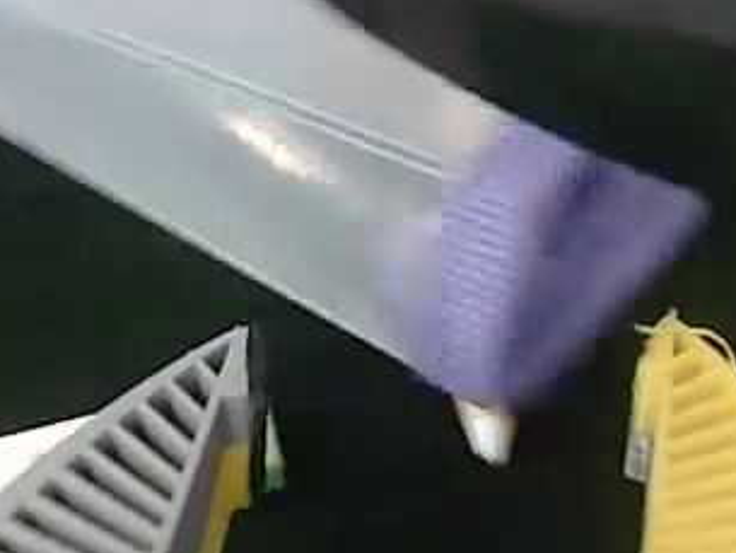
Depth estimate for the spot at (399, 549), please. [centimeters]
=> About 20.1 centimeters
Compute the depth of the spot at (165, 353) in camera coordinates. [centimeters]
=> About 22.1 centimeters
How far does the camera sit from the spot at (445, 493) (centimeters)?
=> About 20.5 centimeters
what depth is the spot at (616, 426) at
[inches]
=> About 8.3 inches
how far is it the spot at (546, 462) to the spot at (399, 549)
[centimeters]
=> About 3.2 centimeters
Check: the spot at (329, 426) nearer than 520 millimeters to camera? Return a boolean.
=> True
